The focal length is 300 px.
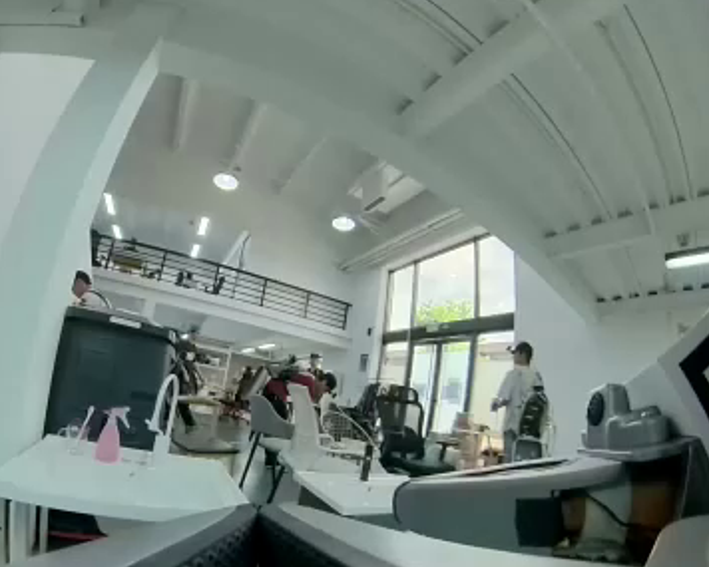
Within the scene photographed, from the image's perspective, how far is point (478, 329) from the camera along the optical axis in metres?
5.710

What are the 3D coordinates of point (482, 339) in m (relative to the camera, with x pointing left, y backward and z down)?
(-2.398, -5.687, 0.930)

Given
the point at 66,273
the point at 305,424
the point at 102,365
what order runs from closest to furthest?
the point at 66,273 < the point at 102,365 < the point at 305,424

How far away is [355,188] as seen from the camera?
672.6cm

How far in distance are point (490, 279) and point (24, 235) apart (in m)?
6.347

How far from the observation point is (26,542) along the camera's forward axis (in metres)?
0.382

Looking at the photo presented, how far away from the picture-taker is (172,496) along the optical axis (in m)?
0.558

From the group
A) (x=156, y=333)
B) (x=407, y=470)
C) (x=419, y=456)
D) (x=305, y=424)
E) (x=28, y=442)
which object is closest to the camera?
(x=28, y=442)

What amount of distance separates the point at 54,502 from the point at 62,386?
63.1 cm

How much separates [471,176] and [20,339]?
2635mm

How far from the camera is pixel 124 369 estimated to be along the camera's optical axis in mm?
956

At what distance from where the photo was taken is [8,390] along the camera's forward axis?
18.41 inches

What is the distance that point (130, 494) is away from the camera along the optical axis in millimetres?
489

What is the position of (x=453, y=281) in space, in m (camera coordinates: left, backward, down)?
(-2.014, -6.519, -0.079)

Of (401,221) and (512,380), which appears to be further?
(401,221)

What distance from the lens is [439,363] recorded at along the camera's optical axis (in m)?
6.155

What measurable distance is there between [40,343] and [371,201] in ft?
19.643

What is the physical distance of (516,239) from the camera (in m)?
2.672

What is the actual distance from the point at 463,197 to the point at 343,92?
1.099 metres

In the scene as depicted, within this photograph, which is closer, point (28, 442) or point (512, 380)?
point (28, 442)

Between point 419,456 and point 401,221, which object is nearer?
point 419,456

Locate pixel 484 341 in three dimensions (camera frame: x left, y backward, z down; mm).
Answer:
(-2424, -5648, 958)

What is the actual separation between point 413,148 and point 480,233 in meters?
4.743
